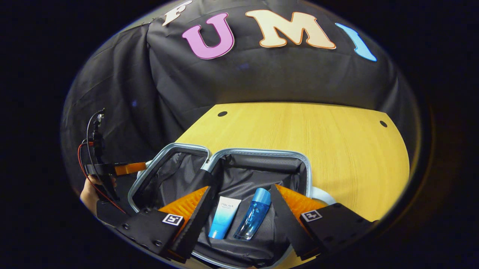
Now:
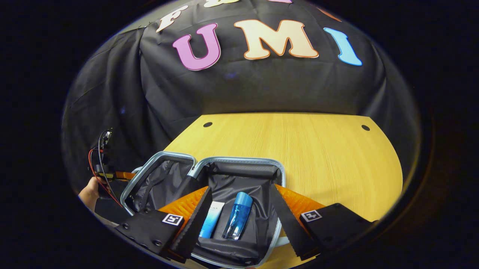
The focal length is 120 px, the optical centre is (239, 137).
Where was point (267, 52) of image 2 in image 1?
[283, 41]
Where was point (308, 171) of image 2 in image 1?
[330, 166]
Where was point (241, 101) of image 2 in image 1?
[257, 90]
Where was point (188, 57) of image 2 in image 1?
[199, 46]
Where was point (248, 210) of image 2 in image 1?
[266, 208]
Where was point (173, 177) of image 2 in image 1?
[185, 171]
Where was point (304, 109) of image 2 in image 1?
[323, 100]
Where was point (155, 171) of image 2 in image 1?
[166, 164]
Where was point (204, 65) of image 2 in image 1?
[217, 54]
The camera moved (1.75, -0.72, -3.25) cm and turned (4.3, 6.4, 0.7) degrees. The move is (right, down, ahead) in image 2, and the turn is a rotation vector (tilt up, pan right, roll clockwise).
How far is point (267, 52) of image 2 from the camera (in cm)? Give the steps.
Same point in image 1: (283, 41)
Lens distortion: too large to triangulate
Depth ≈ 40.8 cm
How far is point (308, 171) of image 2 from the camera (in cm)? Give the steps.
Same point in image 1: (330, 166)
Lens distortion: too large to triangulate
Depth ≈ 31.0 cm
